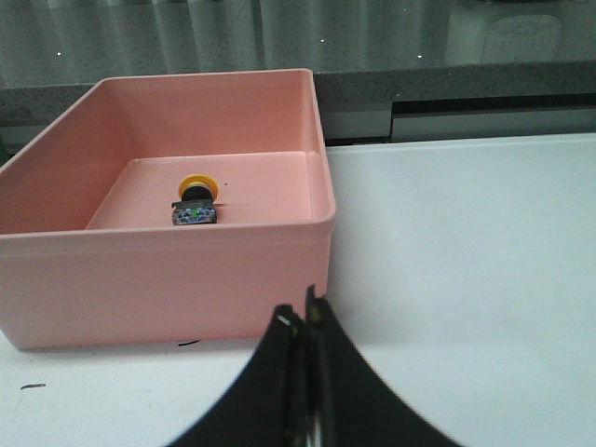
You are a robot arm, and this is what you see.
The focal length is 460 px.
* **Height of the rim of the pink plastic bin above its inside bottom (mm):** 99
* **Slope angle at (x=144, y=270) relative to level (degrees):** 87
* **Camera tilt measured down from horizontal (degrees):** 34
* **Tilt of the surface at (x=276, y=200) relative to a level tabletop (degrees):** 1
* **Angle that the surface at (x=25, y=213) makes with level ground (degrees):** 86
